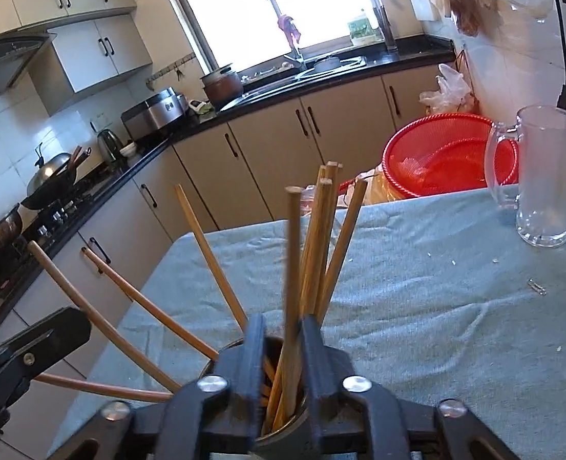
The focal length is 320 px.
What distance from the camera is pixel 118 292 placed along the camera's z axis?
1.103 m

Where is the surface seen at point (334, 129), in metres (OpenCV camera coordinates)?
(0.225, -0.441, 1.324)

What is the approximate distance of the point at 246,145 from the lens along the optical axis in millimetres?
1467

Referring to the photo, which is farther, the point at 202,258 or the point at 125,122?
the point at 125,122

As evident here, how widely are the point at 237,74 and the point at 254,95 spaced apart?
0.306 m

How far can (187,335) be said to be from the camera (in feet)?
0.650

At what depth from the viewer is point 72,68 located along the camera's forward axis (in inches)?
46.83

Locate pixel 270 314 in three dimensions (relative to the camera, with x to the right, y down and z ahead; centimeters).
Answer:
(-1.5, 10.1, 36.8)

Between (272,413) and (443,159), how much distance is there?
0.798 meters

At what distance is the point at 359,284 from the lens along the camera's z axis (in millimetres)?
356

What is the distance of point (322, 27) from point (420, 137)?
1.223 metres

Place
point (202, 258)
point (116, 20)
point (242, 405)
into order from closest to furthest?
point (242, 405)
point (202, 258)
point (116, 20)

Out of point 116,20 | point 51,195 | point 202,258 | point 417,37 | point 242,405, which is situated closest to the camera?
point 242,405

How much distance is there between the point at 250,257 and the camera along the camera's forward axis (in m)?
0.477

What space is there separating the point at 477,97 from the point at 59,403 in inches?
70.67

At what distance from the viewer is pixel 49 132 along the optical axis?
4.353 ft

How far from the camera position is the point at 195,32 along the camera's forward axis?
5.558ft

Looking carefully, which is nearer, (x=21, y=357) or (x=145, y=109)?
(x=21, y=357)

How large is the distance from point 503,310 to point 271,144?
1.308 meters

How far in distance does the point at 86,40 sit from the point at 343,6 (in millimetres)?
1453

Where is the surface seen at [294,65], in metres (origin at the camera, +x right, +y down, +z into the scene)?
(0.066, -0.934, 1.617)

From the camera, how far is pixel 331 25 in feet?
4.999

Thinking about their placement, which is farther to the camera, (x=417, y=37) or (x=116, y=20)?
(x=116, y=20)
